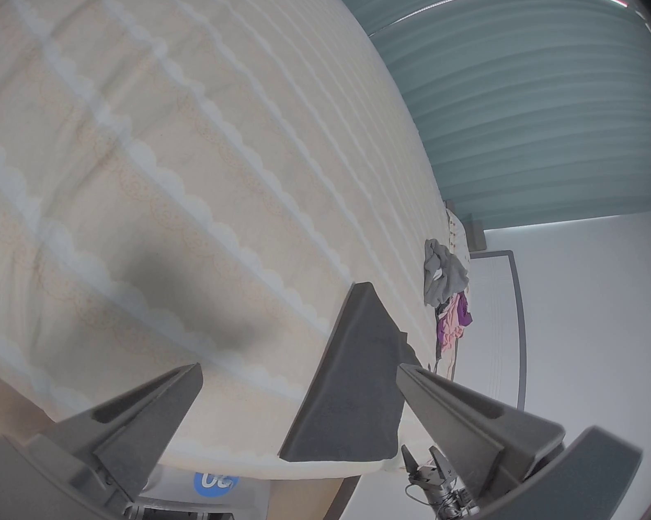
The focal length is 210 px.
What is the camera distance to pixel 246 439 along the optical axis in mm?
139

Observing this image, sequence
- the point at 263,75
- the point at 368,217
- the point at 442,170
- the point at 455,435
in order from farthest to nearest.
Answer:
1. the point at 442,170
2. the point at 368,217
3. the point at 263,75
4. the point at 455,435

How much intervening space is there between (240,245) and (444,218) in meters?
1.35

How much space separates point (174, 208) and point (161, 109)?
8.2 centimetres

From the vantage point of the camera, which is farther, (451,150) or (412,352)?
(451,150)

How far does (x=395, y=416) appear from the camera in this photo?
35.9 cm

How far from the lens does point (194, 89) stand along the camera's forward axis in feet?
0.43

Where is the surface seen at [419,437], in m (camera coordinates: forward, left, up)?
(0.588, -0.352, -0.618)

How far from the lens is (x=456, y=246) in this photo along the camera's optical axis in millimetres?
1212

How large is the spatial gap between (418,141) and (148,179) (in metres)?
1.22

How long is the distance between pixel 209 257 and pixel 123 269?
0.06 metres

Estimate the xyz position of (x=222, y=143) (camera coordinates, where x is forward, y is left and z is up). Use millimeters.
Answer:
(153, 84, 99)

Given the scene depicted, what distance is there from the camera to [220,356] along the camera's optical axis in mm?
136

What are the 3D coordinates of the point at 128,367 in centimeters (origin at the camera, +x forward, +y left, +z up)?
(8.6, 11.6, -6.5)

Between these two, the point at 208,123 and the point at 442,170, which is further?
the point at 442,170

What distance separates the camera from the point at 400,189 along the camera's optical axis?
0.53 m

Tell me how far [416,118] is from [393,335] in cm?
151.3

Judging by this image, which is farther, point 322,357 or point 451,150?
point 451,150

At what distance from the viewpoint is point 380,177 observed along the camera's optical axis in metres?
0.42

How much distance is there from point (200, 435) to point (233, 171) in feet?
0.70

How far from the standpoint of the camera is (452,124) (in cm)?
119.7

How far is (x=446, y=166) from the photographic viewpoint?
144.8 cm

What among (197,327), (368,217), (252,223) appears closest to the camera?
(197,327)
